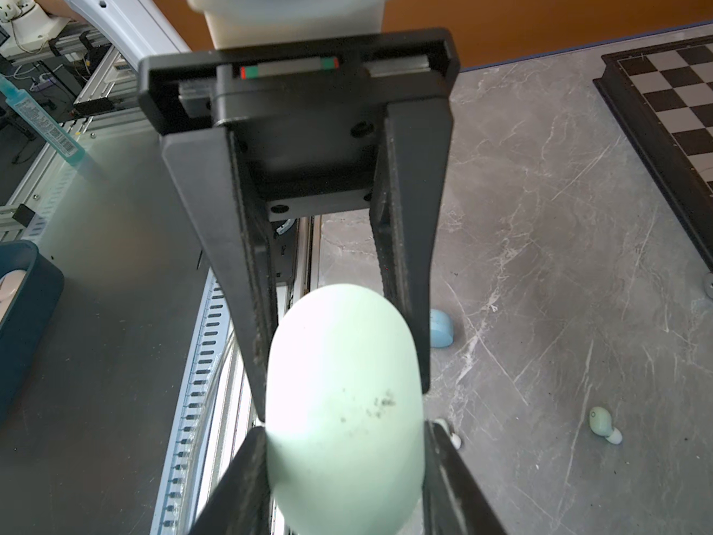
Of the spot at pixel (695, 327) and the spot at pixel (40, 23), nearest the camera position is the spot at pixel (695, 327).
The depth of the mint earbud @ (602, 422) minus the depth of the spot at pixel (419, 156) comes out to 8.6in.
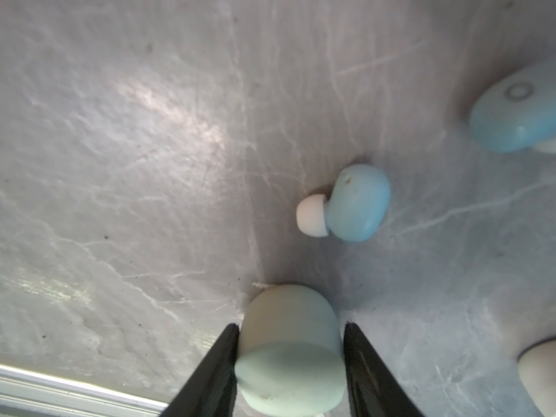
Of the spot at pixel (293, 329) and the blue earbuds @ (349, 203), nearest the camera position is the blue earbuds @ (349, 203).
